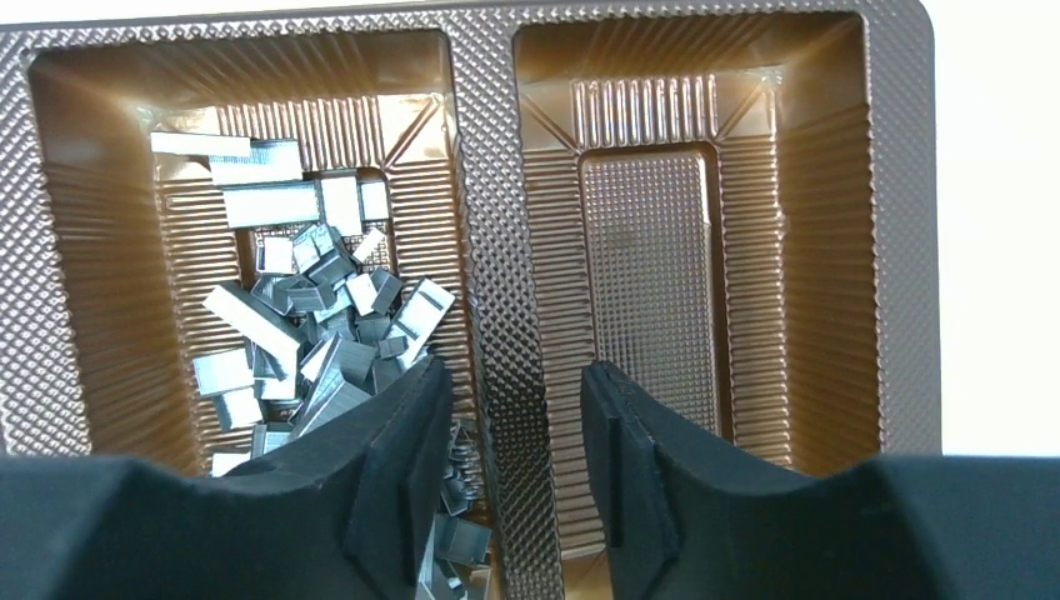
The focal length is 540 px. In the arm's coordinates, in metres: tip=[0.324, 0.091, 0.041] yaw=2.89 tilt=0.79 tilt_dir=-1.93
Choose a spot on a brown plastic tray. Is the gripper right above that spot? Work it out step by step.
Brown plastic tray: pixel (653, 161)
Where the gripper would land: (515, 365)
Error right in the image ≈ 0.051 m
Error up in the image ≈ 0.062 m
Image right, in the arm's axes = (cos(yaw), sin(yaw)) = (cos(2.89), sin(2.89)) = (-0.969, 0.249)
Image up, in the arm's axes = (-sin(yaw), cos(yaw)) = (-0.249, -0.969)
Move = error right * image right + error up * image up = 0.051 * (-0.969, 0.249) + 0.062 * (-0.249, -0.969) = (-0.065, -0.047) m
Target = tip + move = (0.324, 0.091) + (-0.065, -0.047) = (0.259, 0.044) m
Length of the move = sqrt((-0.065)^2 + (-0.047)^2) = 0.080 m
Lined up (within 0.02 m)? 0.080 >= 0.02, so no
